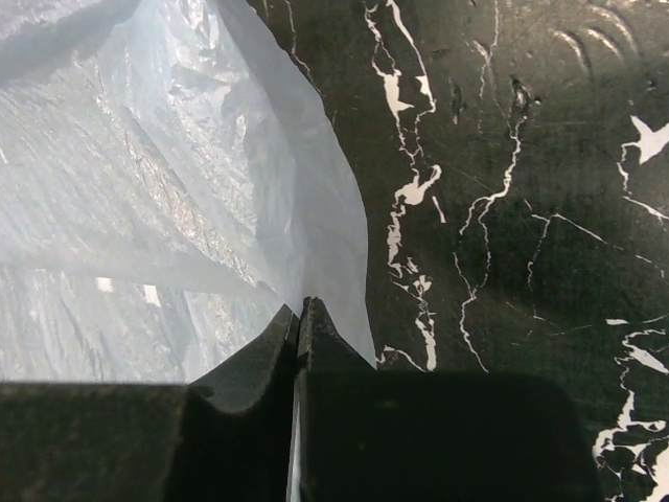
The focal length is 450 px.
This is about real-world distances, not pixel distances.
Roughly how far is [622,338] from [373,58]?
137 millimetres

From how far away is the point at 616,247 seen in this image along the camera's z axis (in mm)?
153

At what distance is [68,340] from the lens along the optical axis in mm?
239

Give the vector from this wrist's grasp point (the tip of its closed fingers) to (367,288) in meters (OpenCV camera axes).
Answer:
(0.026, -0.002, 0.063)

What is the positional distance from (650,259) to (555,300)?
0.033m

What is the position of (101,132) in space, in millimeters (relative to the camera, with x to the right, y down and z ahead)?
(-112, -57, 214)

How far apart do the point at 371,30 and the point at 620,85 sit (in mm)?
86

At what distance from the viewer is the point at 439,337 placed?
0.656ft

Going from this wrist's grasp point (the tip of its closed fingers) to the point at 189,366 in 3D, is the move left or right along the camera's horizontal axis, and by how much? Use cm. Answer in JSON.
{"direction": "left", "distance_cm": 6.3}

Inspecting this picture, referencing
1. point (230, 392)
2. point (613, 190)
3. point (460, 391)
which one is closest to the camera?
point (460, 391)

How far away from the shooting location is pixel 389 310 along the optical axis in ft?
0.685

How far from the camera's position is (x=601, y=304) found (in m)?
0.161

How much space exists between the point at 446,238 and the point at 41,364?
0.225 metres

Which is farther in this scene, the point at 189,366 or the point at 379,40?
the point at 189,366

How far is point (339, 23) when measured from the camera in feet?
0.582

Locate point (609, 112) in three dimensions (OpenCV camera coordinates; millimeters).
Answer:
(86, -43, 142)

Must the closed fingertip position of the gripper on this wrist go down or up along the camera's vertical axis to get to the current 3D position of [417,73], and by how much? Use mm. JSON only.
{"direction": "up", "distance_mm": 85}

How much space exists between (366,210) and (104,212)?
5.10 inches

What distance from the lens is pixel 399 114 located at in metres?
0.177

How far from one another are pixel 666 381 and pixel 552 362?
3.6cm

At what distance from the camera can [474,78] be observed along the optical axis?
0.522 feet

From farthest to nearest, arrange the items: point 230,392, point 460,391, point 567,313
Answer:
point 567,313
point 230,392
point 460,391

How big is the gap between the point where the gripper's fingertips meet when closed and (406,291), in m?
0.068

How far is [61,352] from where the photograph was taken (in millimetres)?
240

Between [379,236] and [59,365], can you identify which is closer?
[379,236]

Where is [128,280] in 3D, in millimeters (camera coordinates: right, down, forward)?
(-106, 15, 229)

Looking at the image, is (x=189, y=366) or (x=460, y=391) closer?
(x=460, y=391)
